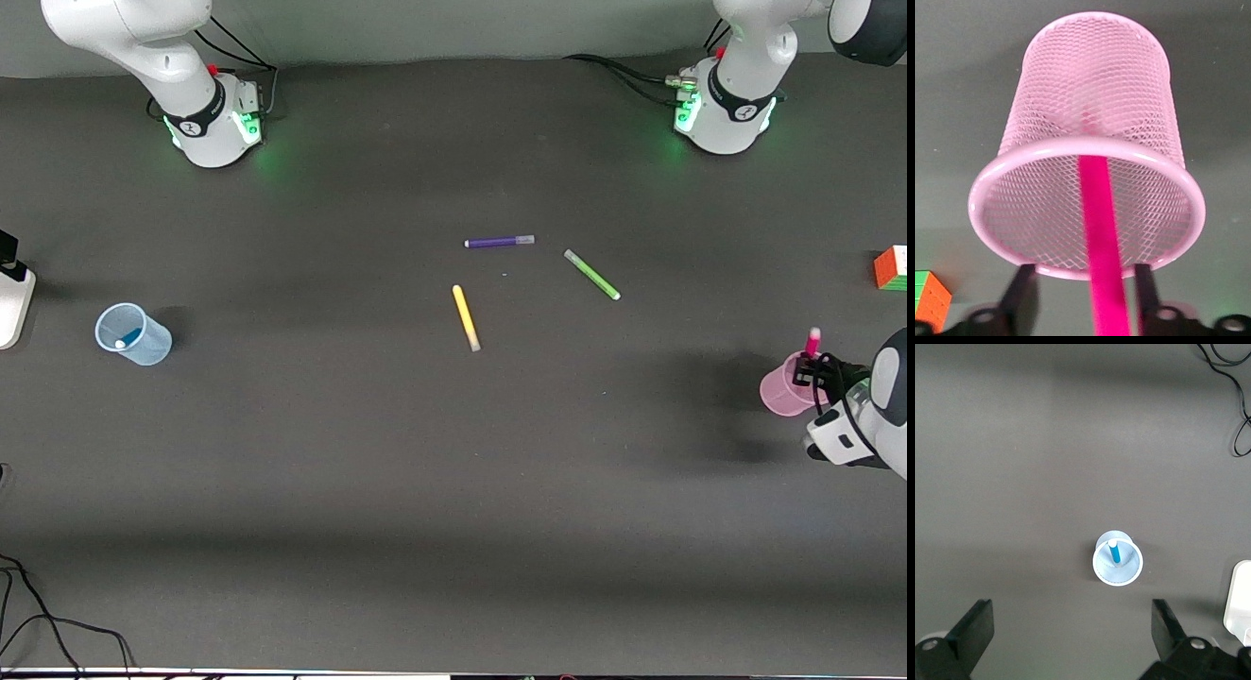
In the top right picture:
the pink marker at [1105, 243] z distance from camera: 6 in.
